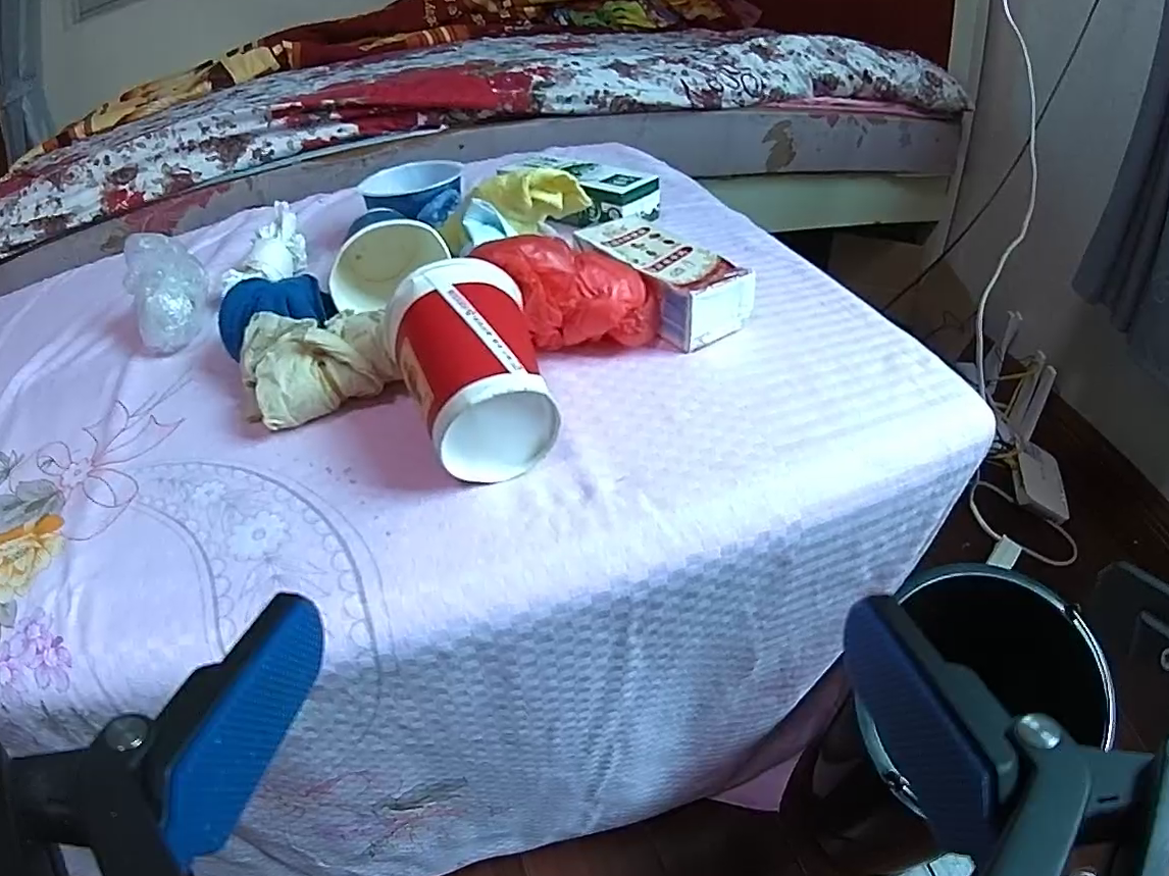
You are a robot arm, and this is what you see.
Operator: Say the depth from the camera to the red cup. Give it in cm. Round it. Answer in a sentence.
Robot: The distance between the camera and the red cup comes out to 23 centimeters.
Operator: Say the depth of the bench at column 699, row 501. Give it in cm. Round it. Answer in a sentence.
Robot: The distance between the camera and the bench comes out to 25 centimeters.
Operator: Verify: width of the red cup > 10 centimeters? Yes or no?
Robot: No
